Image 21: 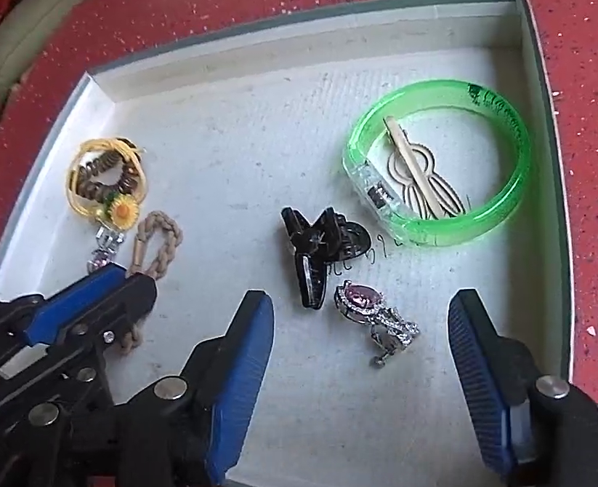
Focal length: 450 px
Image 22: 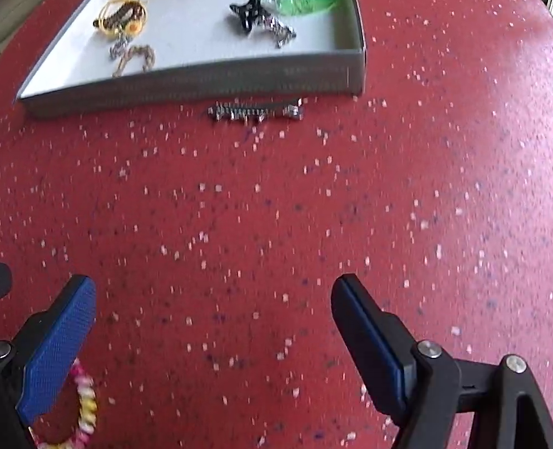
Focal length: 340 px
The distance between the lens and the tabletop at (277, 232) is 18.0 centimetres.
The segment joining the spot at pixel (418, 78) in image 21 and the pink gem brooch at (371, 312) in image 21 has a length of 12.0 centimetres.
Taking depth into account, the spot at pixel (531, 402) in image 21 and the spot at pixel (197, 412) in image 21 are 6.4 centimetres apart.
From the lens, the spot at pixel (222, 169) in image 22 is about 20.1 centimetres away.
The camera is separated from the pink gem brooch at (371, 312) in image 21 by 15.1 centimetres.
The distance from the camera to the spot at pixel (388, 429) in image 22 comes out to 13.2 centimetres.
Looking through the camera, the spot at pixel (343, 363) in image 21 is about 15.9 centimetres away.
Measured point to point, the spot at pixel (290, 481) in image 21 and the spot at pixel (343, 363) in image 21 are 4.9 centimetres apart.
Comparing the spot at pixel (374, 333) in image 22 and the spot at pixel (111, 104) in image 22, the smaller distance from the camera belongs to the spot at pixel (374, 333) in image 22.
